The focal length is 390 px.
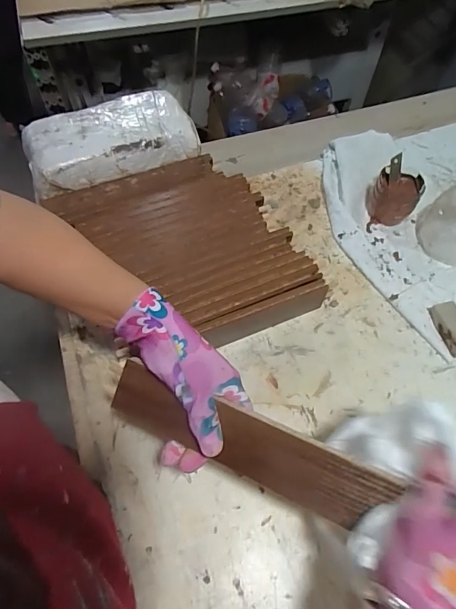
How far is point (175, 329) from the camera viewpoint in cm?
33.4

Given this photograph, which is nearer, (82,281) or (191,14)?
(82,281)

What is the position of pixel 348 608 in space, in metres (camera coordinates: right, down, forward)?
(0.112, 0.283, 0.364)

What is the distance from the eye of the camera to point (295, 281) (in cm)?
50.1

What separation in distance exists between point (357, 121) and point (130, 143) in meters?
0.460

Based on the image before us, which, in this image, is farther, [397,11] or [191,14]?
[397,11]

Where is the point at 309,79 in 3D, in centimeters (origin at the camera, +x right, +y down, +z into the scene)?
(33.5, -91.8, 159.9)

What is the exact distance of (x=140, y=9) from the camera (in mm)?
1051

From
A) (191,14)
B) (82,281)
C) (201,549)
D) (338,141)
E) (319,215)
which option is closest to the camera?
(82,281)

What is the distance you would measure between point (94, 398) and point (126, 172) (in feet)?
1.086

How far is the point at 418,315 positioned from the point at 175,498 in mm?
389

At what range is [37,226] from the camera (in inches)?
13.40

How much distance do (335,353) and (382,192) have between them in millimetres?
256

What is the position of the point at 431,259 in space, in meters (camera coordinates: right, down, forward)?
(0.302, -0.067, 0.580)

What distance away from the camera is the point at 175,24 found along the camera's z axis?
3.460 ft

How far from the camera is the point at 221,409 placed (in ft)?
1.099

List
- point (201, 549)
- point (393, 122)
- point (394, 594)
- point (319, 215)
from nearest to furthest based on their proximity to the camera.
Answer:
1. point (394, 594)
2. point (201, 549)
3. point (319, 215)
4. point (393, 122)

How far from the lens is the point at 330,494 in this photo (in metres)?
0.310

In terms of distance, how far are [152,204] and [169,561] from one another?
43.9cm

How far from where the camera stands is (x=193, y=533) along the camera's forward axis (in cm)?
39.7

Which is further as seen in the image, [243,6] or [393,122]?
[243,6]

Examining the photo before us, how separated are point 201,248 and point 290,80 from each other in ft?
4.429

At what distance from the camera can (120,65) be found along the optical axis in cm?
147.6
